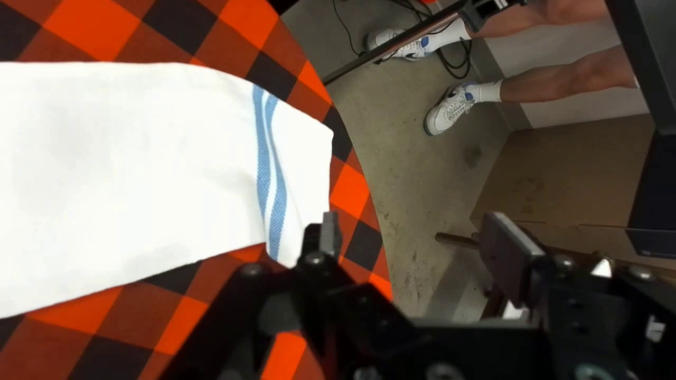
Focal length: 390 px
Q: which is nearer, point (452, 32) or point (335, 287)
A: point (335, 287)
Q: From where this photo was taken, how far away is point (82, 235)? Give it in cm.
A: 24.5 cm
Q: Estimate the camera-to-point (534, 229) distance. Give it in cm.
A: 152.9 cm
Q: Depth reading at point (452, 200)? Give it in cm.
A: 168.4 cm
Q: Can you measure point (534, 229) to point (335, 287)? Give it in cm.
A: 162.6 cm
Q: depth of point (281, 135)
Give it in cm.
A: 32.8 cm
